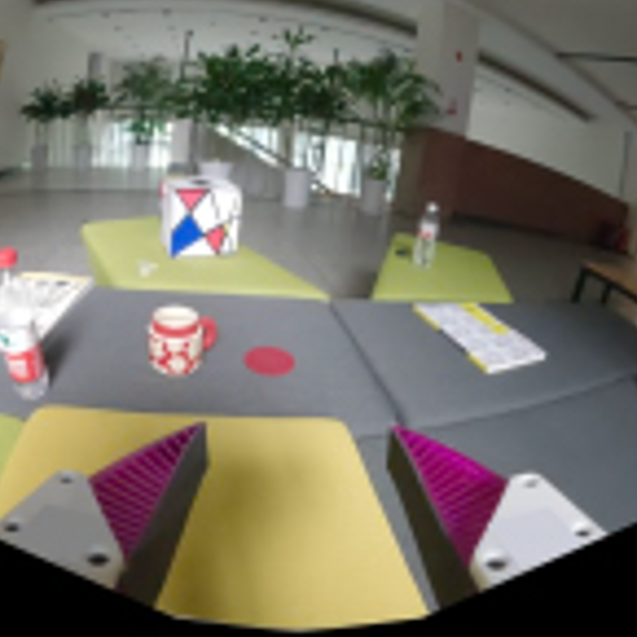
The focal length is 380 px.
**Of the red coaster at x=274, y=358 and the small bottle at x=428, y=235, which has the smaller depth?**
red coaster

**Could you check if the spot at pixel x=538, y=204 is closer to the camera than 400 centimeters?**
No

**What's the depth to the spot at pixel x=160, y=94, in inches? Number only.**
195.7

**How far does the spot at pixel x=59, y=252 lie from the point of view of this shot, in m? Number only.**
1.963

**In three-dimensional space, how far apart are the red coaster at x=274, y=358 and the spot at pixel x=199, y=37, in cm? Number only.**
839.0

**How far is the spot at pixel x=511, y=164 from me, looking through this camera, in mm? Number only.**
4865

